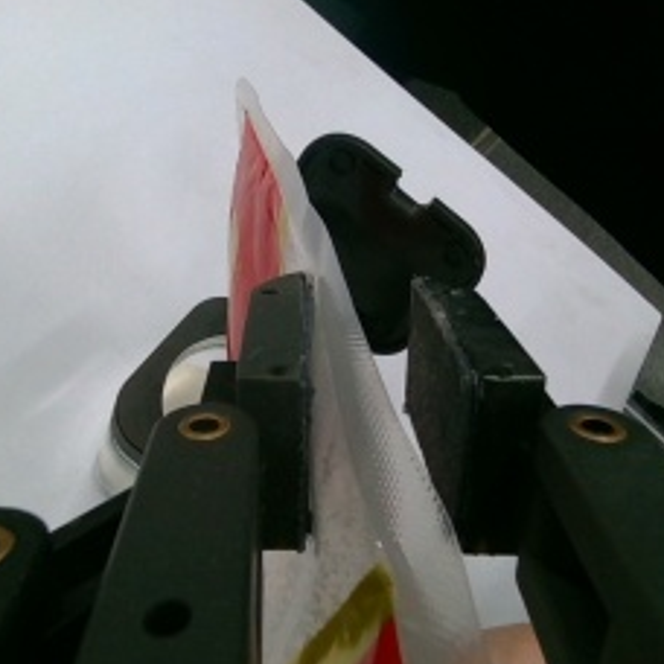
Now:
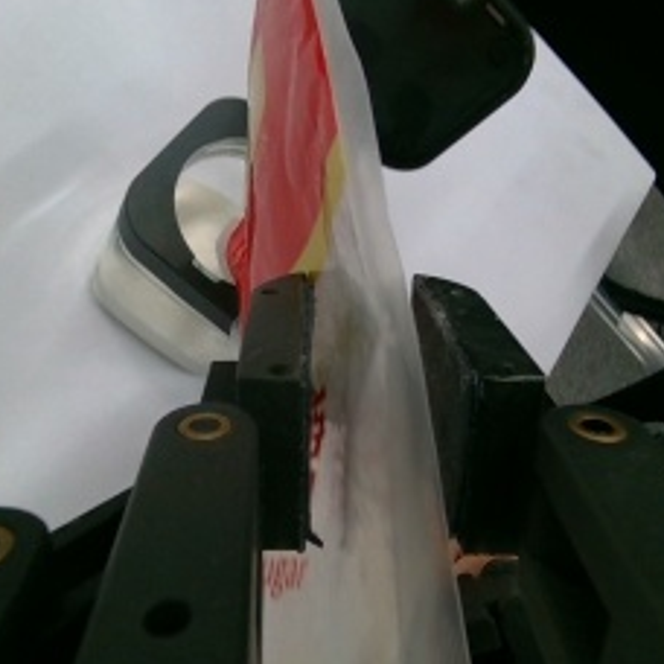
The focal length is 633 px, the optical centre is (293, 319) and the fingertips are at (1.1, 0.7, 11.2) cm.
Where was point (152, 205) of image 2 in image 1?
[141, 408]
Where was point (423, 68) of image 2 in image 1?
[390, 269]
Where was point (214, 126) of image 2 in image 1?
[201, 326]
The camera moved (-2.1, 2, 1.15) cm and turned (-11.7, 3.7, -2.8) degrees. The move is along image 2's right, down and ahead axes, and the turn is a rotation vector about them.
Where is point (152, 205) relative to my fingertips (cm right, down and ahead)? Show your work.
Match in image 1: (141, 408)
Lens distortion: small
Without the rotation = (141, 408) rotated by (11.7, -3.7, 2.8) degrees = (97, 270)
Disparity in y = 270 - 205 = 65 px
Pixels from centre = 270 - 319 = -49 px
Depth = (focal length × move down - pixels from centre × move ahead) / disparity = (633 × 2 - (-49) × 1.15) / 65 = (1266 - (-56.35)) / 65 = 1322.35 / 65 = 20.3 cm
Right of the camera = (x - centre x) × depth / focal length = (152 - 293) × 20.3 / 633 = -4.5 cm
Down from the camera = (y - centre y) × depth / focal length = (205 - 319) × 20.3 / 633 = -3.7 cm
From the fingertips = (right, down, depth) - fingertips = (-4.5, -3.7, 20.3) - (1.1, 0.7, 11.2) = (-5.6, -4.4, 9.1) cm
Between the fingers? no
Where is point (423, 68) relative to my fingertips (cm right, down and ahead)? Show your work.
Match in image 1: (390, 269)
Lens distortion: small
Without the rotation = (390, 269) rotated by (11.7, -3.7, 2.8) degrees = (357, 140)
Disparity in y = 140 - 68 = 72 px
Pixels from centre = 140 - 319 = -179 px
Depth = (focal length × move down - pixels from centre × move ahead) / disparity = (633 × 2 - (-179) × 1.15) / 72 = (1266 - (-205.85)) / 72 = 1471.85 / 72 = 20.4 cm
Right of the camera = (x - centre x) × depth / focal length = (423 - 293) × 20.4 / 633 = 4.2 cm
Down from the camera = (y - centre y) × depth / focal length = (68 - 319) × 20.4 / 633 = -8.1 cm
From the fingertips = (right, down, depth) - fingertips = (4.2, -8.1, 20.4) - (1.1, 0.7, 11.2) = (3.1, -8.8, 9.2) cm
Between the fingers? no
